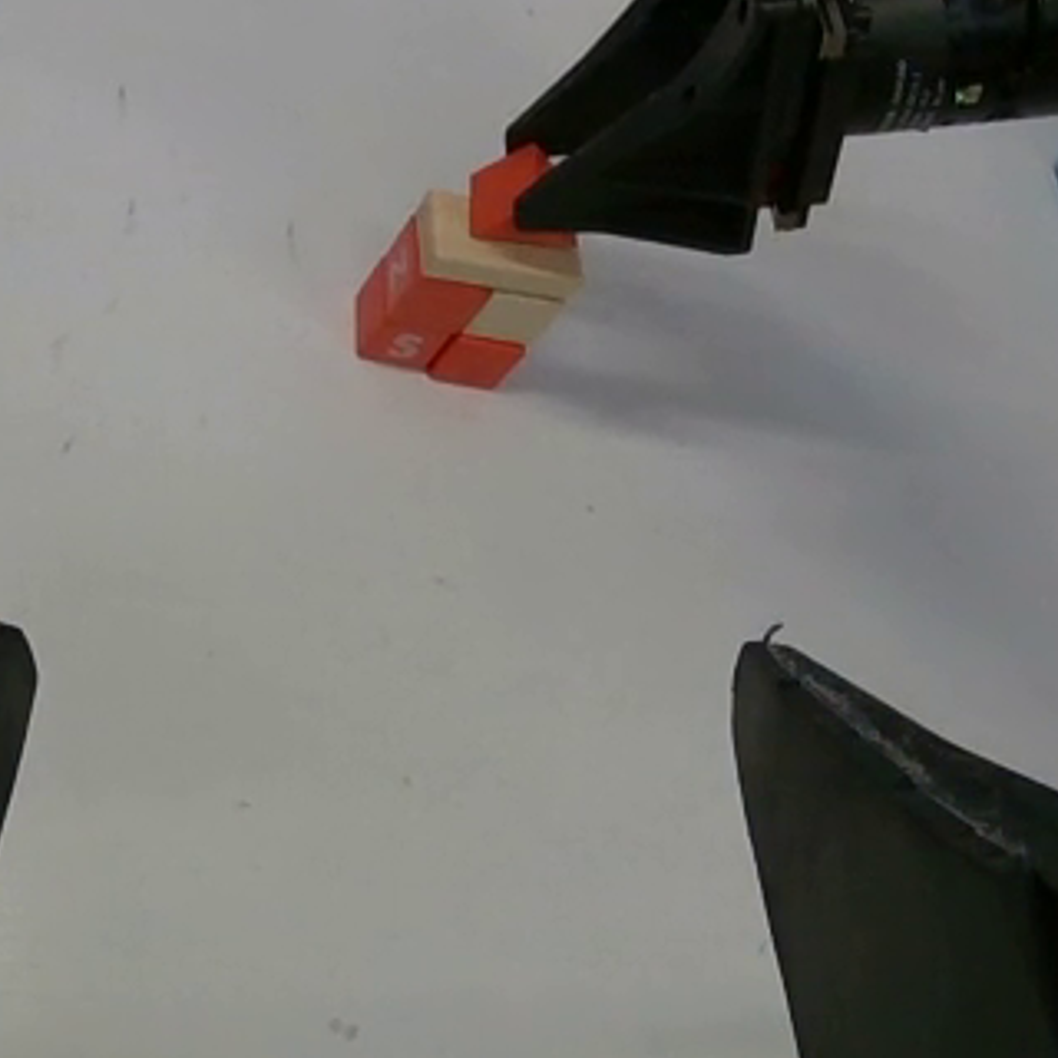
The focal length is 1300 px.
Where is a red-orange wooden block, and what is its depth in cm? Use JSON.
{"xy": [408, 315], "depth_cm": 48.2}
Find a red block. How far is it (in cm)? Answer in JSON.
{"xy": [497, 190], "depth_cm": 45.3}
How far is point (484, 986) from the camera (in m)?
0.426
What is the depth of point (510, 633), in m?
0.485
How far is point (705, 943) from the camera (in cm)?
46.6
